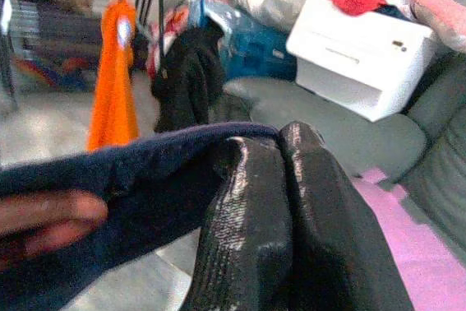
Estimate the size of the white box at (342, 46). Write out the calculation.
Real size ≈ 39.6 cm
Endpoints: (295, 24), (416, 82)
Size in the image = √((416 − 295)² + (82 − 24)²) = 134 px
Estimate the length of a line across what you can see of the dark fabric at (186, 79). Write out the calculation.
Real size ≈ 17.6 cm
Endpoints: (153, 81), (224, 77)
Size in the image = √((224 − 153)² + (81 − 77)²) = 71 px
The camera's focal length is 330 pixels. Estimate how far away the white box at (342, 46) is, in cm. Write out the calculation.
Depth = focal length × real size ÷ size in the image = 330 × 39.6 ÷ 134 = 97.5 cm
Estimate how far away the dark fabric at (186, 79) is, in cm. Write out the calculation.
Depth = focal length × real size ÷ size in the image = 330 × 17.6 ÷ 71 = 81.8 cm
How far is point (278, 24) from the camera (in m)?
1.114
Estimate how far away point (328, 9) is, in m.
0.950
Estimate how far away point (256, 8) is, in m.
1.120
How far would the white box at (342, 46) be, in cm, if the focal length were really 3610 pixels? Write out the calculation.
Depth = focal length × real size ÷ size in the image = 3610 × 39.6 ÷ 134 = 1066.8 cm
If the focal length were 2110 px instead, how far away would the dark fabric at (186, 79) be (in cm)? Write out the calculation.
Depth = focal length × real size ÷ size in the image = 2110 × 17.6 ÷ 71 = 523.0 cm
